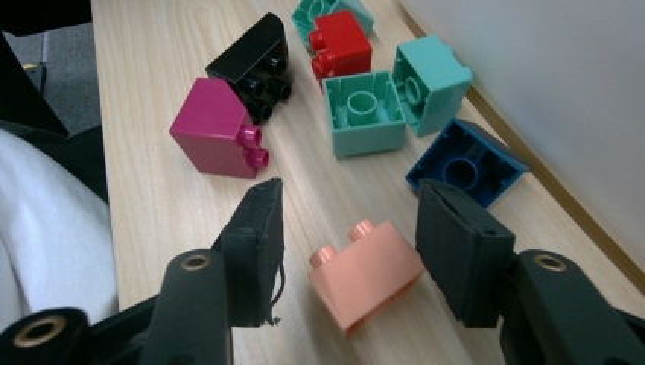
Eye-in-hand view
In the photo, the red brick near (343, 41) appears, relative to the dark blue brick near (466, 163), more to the left.
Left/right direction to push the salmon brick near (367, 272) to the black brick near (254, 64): left.
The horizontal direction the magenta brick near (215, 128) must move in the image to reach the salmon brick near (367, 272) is right.
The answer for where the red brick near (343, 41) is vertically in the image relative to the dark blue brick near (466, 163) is up.
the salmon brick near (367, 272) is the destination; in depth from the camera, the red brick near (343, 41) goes closer
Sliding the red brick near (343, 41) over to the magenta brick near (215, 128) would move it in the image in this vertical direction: down.
